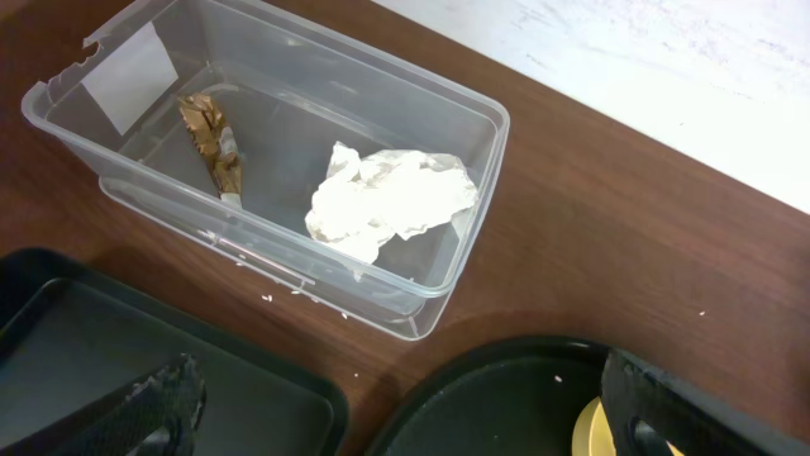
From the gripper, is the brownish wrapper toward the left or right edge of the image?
left
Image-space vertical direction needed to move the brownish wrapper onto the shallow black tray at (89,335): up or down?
down
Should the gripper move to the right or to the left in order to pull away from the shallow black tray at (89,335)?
right
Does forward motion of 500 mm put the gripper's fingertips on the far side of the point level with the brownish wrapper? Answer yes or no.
Yes.
